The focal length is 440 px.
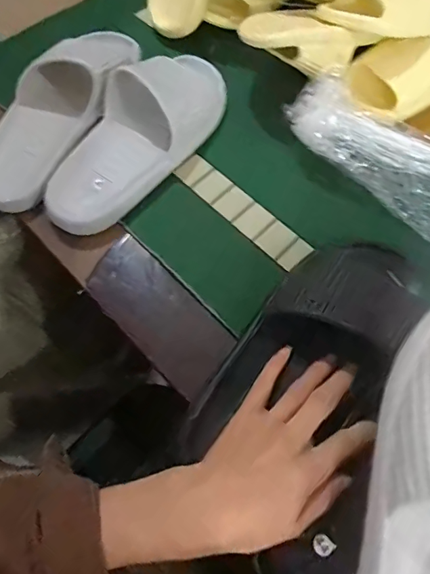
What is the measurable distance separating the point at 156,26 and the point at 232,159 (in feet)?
0.85

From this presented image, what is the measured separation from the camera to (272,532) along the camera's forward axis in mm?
331

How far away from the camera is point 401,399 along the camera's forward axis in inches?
11.79

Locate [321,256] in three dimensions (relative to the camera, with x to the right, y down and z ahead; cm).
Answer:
(10.5, -3.4, 44.6)

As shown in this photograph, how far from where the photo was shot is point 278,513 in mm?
333

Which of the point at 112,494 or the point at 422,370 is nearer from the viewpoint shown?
the point at 422,370

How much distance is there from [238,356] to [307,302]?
83 millimetres

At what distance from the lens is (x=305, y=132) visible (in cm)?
47.9

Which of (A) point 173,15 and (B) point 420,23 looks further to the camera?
(A) point 173,15

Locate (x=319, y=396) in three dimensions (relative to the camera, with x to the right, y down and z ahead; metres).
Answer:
(0.081, 0.083, 0.371)

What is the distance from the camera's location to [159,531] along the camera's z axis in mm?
325

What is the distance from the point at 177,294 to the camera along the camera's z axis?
0.44 meters

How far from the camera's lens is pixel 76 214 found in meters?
0.44

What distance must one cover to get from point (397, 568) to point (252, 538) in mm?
89

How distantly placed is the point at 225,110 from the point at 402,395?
0.38 m

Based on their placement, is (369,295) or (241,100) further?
(241,100)

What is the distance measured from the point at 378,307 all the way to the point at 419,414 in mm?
151

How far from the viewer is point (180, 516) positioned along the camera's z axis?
0.33m

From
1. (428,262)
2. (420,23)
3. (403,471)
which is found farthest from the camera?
(420,23)

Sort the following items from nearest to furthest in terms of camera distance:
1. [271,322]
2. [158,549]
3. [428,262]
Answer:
[158,549], [271,322], [428,262]

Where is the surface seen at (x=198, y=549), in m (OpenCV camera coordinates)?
(-0.012, 0.171, 0.325)

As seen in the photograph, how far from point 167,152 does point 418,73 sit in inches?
12.22

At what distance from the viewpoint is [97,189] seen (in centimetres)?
45.4
